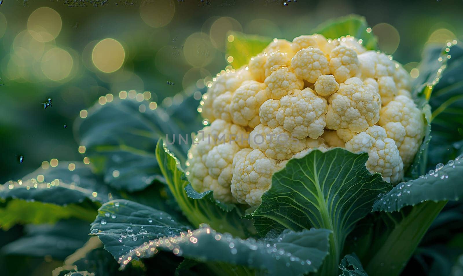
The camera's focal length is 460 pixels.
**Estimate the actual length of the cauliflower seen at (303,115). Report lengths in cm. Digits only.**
15.7

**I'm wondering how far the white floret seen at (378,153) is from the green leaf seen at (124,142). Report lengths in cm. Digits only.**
22.0

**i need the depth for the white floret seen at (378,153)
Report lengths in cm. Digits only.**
29.7

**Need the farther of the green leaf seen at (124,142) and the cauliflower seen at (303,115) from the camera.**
green leaf

